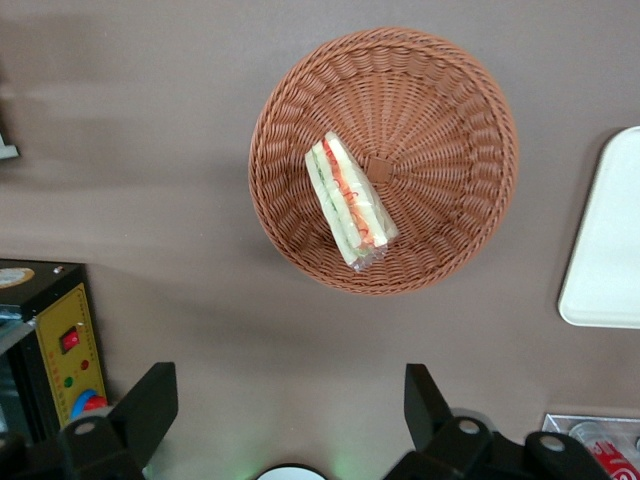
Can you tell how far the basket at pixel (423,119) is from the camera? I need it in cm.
43.8 cm.

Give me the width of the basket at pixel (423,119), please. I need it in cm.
Maybe 28.7 cm.

